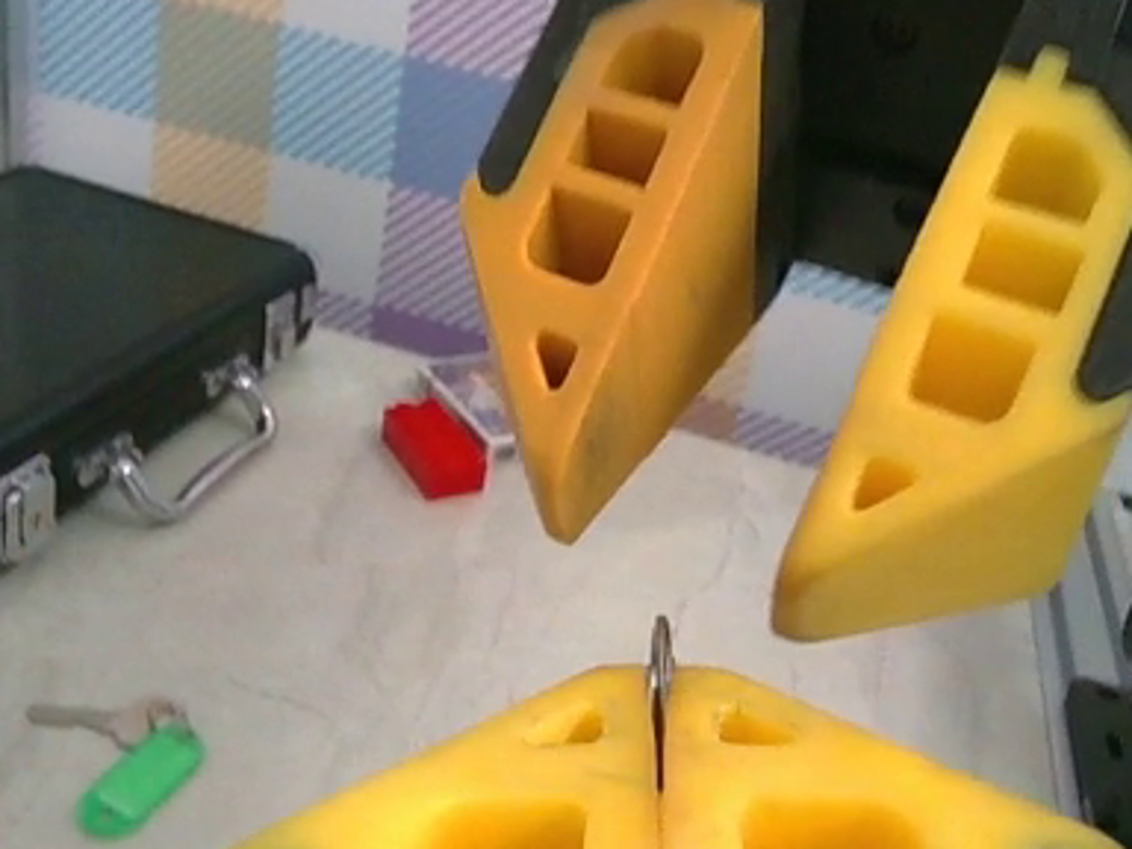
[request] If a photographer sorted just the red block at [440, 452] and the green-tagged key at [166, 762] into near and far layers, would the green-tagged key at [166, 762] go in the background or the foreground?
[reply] the foreground
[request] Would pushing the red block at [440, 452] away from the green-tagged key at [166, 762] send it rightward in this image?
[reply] yes
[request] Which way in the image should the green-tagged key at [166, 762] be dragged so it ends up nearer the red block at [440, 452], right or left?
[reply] right
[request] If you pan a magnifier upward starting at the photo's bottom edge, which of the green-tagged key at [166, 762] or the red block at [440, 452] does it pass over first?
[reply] the green-tagged key
